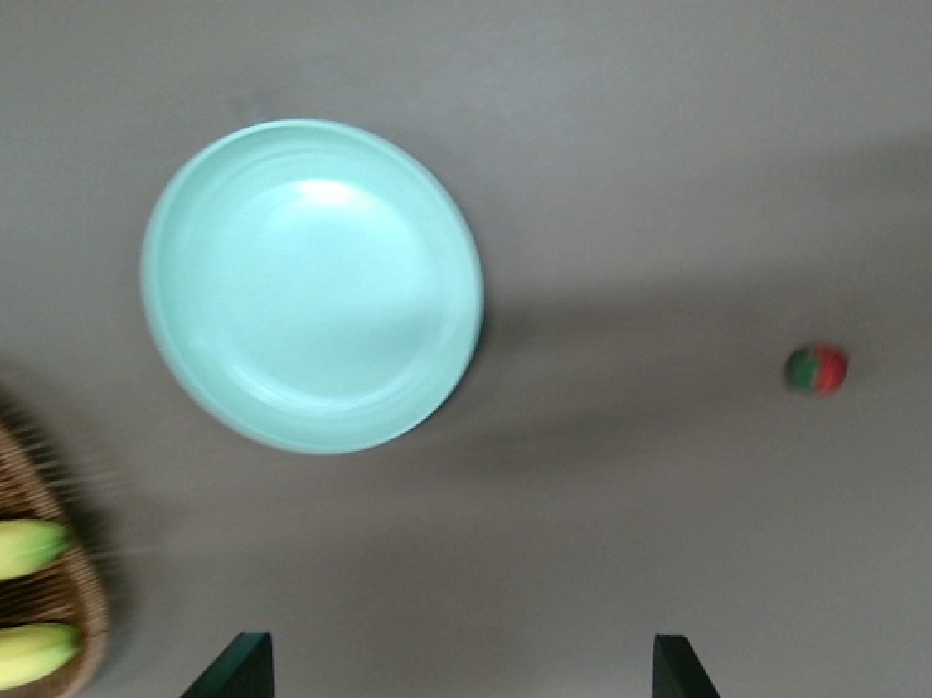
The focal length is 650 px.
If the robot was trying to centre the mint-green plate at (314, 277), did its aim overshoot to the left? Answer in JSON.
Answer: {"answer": "no"}
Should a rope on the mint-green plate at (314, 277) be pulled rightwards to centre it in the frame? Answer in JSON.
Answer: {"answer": "yes"}
